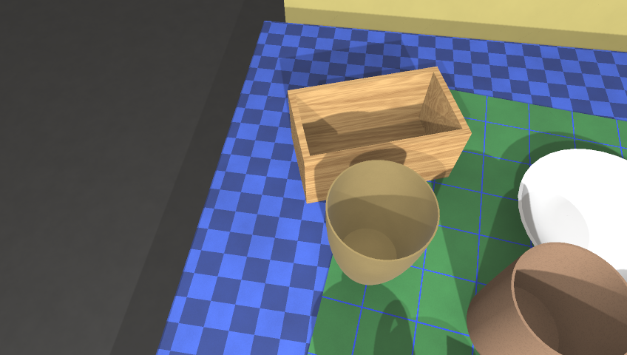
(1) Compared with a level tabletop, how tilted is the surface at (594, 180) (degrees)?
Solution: 31°
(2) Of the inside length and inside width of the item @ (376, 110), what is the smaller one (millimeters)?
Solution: 68 mm
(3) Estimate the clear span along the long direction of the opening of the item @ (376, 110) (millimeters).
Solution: 130 mm
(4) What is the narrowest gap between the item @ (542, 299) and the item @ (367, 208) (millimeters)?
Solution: 51 mm
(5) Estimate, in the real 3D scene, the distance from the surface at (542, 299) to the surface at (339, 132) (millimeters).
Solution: 233 mm
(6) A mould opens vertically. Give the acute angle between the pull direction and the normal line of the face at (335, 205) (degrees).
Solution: 86°
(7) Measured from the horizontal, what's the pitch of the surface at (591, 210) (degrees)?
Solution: 0°
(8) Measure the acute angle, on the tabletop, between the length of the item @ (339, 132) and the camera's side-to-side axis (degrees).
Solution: 12°
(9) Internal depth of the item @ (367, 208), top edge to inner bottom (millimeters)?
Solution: 93 mm
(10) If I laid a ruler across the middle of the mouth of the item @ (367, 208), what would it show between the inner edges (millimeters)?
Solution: 74 mm
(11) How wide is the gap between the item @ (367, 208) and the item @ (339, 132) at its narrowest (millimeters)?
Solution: 24 mm
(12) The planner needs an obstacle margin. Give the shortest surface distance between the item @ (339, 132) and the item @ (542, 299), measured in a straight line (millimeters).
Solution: 107 mm
